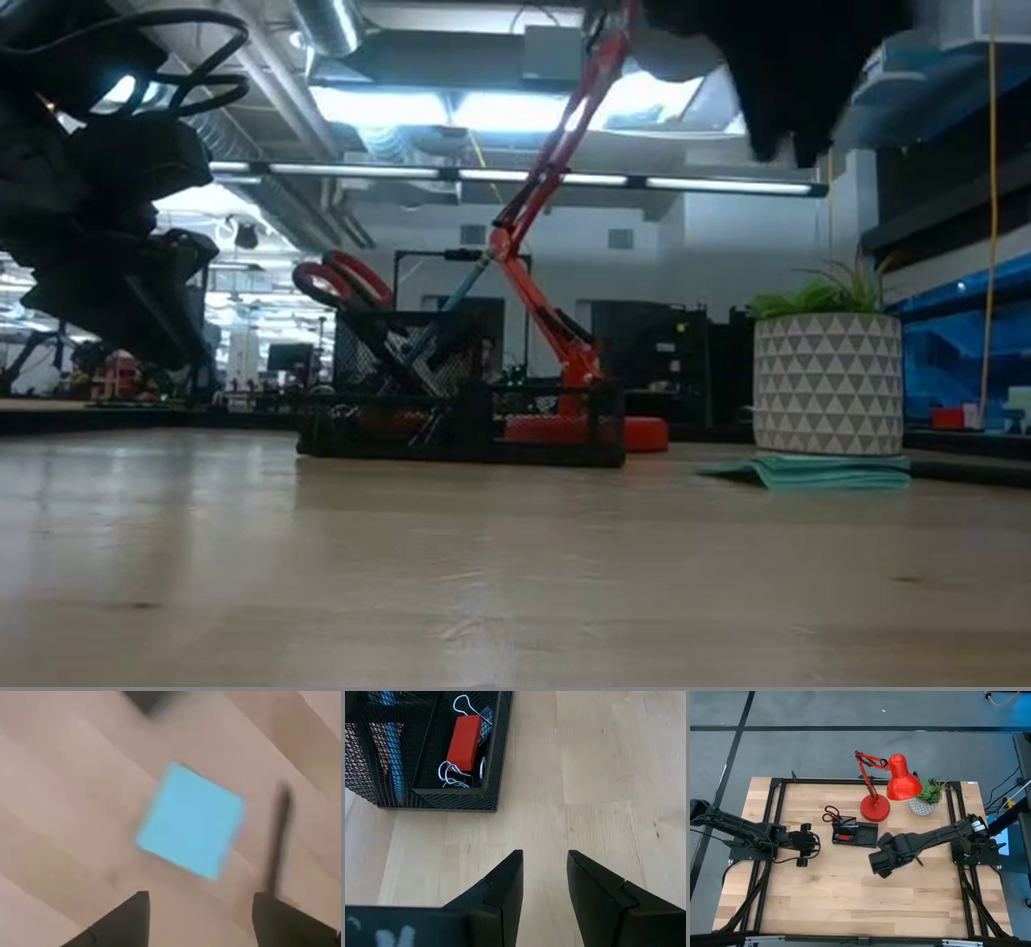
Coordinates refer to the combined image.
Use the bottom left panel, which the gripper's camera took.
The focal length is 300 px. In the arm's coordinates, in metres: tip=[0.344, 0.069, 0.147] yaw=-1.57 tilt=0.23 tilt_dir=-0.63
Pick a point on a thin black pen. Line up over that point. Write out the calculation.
Thin black pen: at (276, 839)
Spot straight below the gripper: (161, 844)
Offset right in the image ≈ 0.109 m
Offset up in the image ≈ 0.000 m
Image right, in the arm's axes = (cos(yaw), sin(yaw)) = (cos(-1.57), sin(-1.57)) = (0.001, -1.000)
Image up, in the arm's axes = (-sin(yaw), cos(yaw)) = (1.000, 0.001)
Move = offset right × image right + offset up × image up = 0.109 × (0.001, -1.000) + 0.000 × (1.000, 0.001) = (0.000, -0.109) m
Target = tip + move = (0.344, 0.069) + (0.000, -0.109) = (0.344, -0.040) m
Distance to move = √(0.000² + (-0.109)²) = 0.109 m
Lined up before the move (within 0.02 m)? 0.109 ≥ 0.02, so no
